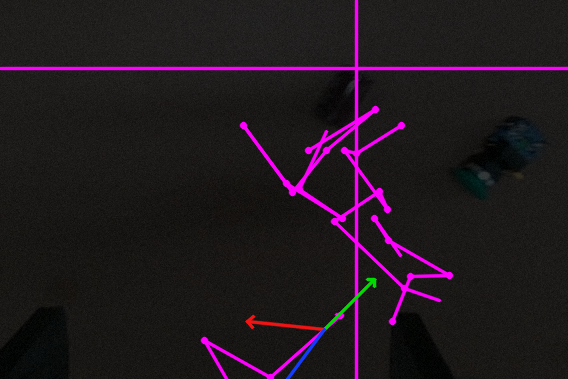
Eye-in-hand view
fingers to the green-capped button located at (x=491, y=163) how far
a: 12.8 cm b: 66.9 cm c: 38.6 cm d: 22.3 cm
c: 38.6 cm
